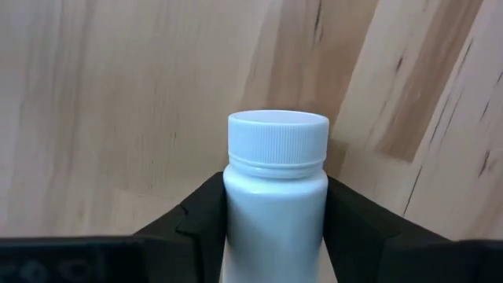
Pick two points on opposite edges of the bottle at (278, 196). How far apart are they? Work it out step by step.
Actual size: about 3.4 cm
Edge pixels: (227, 195), (326, 198)
Size in the image = sqrt((326 - 227)^2 + (198 - 195)^2) = 99 px
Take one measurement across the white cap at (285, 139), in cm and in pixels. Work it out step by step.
Actual size: about 3.3 cm
Edge pixels: (228, 139), (327, 139)
Size in the image = 327 - 228 = 99 px
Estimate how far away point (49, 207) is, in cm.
12.5
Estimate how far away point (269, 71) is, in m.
0.117
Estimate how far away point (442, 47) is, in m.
0.119
